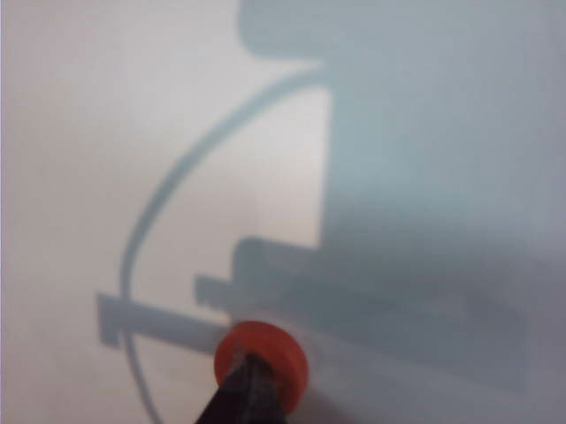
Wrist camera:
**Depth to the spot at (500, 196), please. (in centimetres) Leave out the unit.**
7.3

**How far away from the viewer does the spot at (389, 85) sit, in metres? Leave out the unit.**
0.074

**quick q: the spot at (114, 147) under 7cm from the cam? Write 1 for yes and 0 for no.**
0

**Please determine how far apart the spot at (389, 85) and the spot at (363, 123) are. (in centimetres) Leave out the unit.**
0.8

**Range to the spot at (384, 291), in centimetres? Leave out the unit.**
8.4

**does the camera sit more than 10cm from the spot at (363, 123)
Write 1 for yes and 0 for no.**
0

